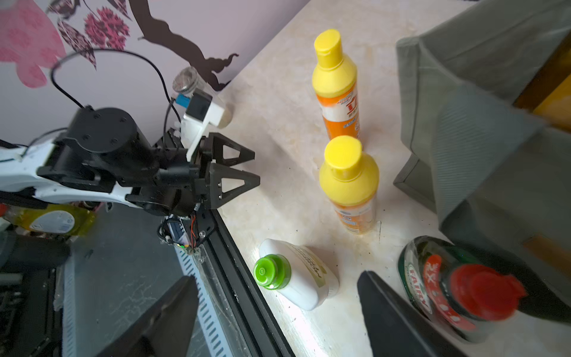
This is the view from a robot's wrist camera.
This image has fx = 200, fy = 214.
- Along the line the hand is pointing, how far ahead of the fingertips does the yellow pump bottle near (349, 169) lie, in centimetres? Return JSON.
- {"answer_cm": 7.7}
- Where does the yellow pump bottle near (349, 169) sit laterally compared with the fingertips, in centimetres? Return JSON. Count left as positive.
- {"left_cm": -5.4}
- What is the fingertip distance to the yellow-capped orange bottle near (334, 81), in centimetres? Return JSON.
- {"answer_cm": 21.2}
- camera view, up or down, to get the fingers pointed at the yellow pump bottle near (349, 169)
Return JSON.
- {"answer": "up"}
